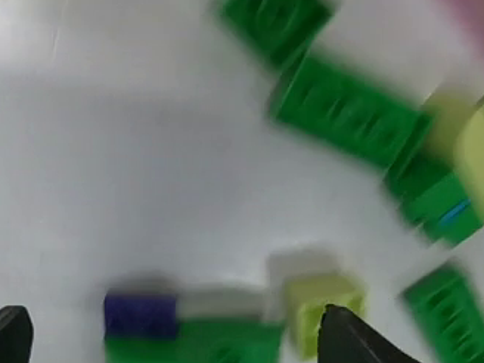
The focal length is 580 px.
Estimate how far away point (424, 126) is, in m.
0.234
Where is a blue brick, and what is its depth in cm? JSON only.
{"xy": [132, 315], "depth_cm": 24.9}
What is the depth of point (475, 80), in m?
0.243
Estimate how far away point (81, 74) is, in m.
0.216
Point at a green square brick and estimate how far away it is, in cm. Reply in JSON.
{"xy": [275, 12], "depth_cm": 19.9}
